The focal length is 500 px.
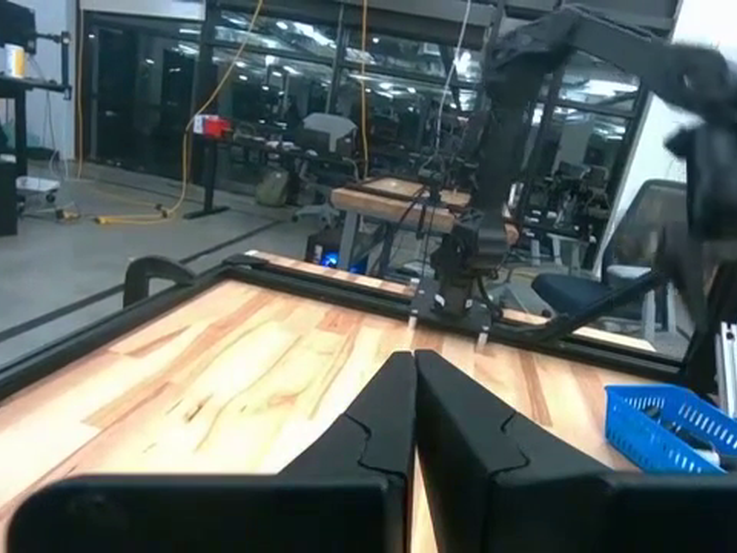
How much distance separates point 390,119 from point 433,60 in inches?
26.57

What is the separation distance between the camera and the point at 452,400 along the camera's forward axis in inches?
3.05

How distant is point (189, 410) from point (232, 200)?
4.901 metres

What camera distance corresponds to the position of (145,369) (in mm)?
513

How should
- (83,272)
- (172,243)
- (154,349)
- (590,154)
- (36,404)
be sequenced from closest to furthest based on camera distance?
(36,404), (154,349), (83,272), (172,243), (590,154)

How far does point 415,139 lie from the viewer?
473.4 cm

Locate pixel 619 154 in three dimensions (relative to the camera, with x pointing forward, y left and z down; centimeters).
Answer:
(439.8, -223.5, -108.6)

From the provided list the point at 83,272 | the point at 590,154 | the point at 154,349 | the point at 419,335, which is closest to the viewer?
the point at 154,349

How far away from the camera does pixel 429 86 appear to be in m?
4.708

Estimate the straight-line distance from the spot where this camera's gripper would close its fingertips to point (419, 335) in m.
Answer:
0.630

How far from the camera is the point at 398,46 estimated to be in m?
4.661

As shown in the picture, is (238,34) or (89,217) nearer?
(89,217)

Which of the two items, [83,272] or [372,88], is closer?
[83,272]

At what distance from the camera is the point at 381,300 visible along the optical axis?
81.1 cm

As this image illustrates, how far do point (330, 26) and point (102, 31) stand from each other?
7.241ft

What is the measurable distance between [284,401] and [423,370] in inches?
17.24

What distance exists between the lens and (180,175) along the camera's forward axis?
4986 mm

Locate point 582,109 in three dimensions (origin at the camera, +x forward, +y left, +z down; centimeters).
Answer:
(438.3, -189.7, -147.5)

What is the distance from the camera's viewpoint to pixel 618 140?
4.381m

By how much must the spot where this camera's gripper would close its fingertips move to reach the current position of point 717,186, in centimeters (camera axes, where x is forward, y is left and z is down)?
(32.7, -29.9, -10.0)

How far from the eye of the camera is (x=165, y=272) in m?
0.705

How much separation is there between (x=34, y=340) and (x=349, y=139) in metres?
3.199

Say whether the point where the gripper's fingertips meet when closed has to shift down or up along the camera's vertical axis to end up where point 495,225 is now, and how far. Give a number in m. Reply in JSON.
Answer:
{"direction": "up", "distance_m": 0.095}

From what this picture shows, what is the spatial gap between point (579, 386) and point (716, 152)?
337 mm

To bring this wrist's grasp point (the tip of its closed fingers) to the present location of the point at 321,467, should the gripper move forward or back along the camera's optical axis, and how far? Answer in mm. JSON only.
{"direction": "back", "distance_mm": 51}

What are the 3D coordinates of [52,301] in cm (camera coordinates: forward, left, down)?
(251.4, 160.4, 12.9)

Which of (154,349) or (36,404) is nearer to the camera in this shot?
(36,404)
